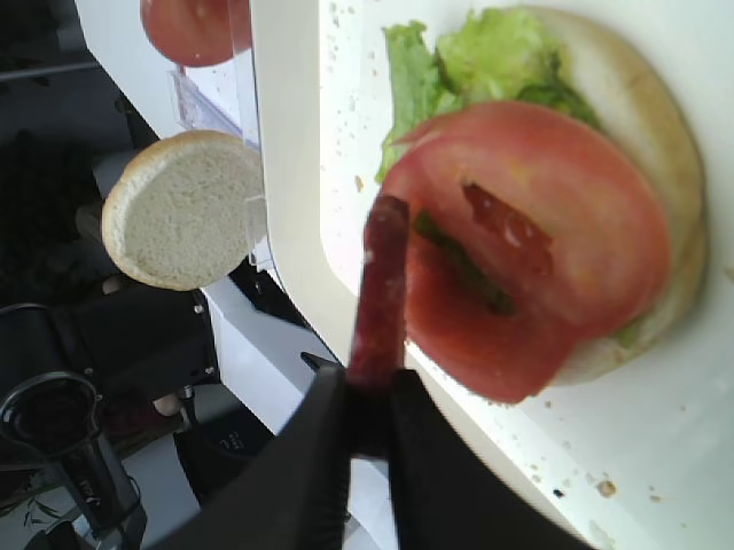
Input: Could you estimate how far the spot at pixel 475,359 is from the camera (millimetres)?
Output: 154 mm
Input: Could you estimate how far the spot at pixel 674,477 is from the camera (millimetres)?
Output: 142 mm
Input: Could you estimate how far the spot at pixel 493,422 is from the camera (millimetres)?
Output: 202 mm
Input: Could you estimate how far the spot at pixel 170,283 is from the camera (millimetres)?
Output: 287 mm
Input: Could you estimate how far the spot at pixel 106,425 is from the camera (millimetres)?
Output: 449 mm
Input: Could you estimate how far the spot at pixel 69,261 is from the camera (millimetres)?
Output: 3545 mm
